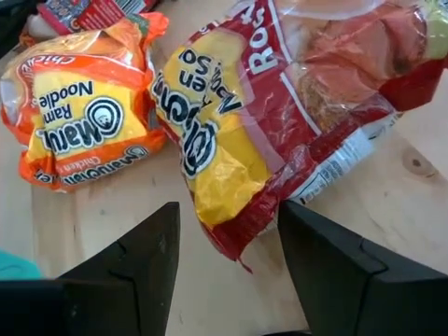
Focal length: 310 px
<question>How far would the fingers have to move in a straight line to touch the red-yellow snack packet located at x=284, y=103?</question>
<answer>roughly 4.4 centimetres</answer>
